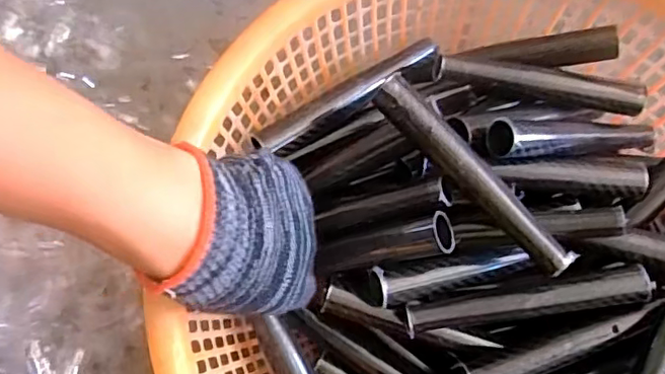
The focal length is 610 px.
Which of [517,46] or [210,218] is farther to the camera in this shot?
[517,46]

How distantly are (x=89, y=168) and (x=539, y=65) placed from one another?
31.4 centimetres

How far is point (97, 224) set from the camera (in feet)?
0.790

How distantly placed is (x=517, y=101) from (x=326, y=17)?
14.5 centimetres

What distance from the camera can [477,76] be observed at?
0.417 meters

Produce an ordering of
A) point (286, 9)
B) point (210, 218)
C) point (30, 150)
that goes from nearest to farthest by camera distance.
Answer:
point (30, 150)
point (210, 218)
point (286, 9)

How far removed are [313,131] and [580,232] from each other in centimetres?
17.9

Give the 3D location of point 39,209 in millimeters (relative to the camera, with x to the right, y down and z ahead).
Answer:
(-111, 8, 232)

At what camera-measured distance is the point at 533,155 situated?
0.389 meters

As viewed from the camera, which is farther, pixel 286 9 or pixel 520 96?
pixel 520 96

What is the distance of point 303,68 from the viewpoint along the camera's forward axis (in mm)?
418

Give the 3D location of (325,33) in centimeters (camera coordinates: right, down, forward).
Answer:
(-0.4, -10.2, 40.9)

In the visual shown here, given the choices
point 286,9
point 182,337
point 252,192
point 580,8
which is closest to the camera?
point 252,192

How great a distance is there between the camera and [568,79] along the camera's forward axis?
42.3cm

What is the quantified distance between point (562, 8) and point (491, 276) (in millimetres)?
192

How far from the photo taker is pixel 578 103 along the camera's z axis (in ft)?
1.403

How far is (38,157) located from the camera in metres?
0.225

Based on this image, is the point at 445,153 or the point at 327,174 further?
the point at 327,174

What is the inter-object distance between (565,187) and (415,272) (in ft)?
0.380

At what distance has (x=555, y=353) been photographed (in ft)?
1.227

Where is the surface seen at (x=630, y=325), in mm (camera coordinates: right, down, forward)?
(184, 86, 377)

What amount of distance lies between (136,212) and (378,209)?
0.172m

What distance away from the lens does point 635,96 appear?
42.6 centimetres
